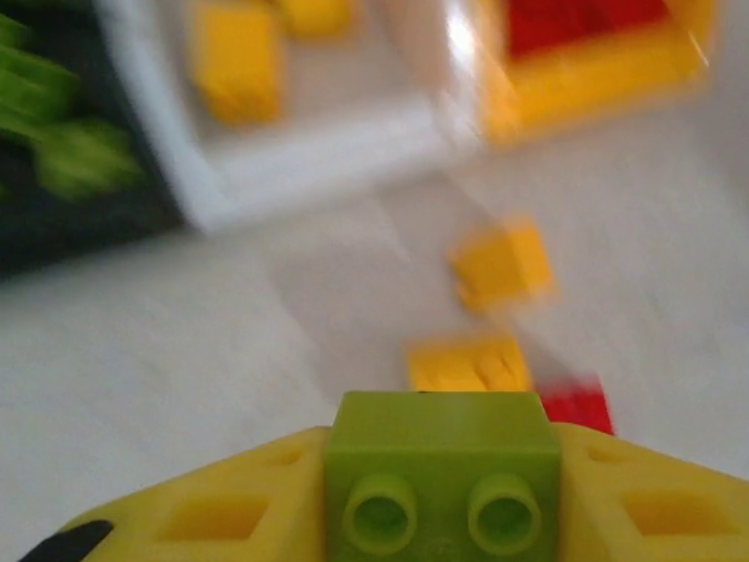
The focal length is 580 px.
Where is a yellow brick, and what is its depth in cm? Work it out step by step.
Position in the image: (235, 51)
Endpoints: (234, 125), (240, 1)
Size in the image = √((240 - 234)² + (125 - 1)²) = 124 px
Physical size ≈ 5.2 cm
Distance = focal length × physical size / size in the image = 580 × 5.2 / 124 = 24.3 cm
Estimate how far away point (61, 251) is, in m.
0.208
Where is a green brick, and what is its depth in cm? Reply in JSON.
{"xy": [442, 481], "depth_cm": 7.7}
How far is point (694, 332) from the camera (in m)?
0.274
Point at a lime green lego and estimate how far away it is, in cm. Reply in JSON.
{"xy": [83, 157], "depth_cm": 22.9}
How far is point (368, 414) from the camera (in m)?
0.085
